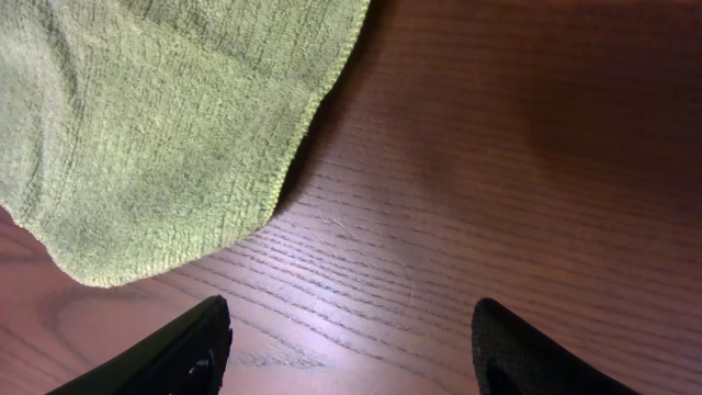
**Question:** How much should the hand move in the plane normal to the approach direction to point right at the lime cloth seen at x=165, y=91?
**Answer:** In the end effector's frame, pointing the fingers straight at the lime cloth seen at x=165, y=91 calls for a shift of 94 mm left and 45 mm up.

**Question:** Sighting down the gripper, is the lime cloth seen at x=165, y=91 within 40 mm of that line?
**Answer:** no

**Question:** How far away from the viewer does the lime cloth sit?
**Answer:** The distance from the camera to the lime cloth is 181 mm.

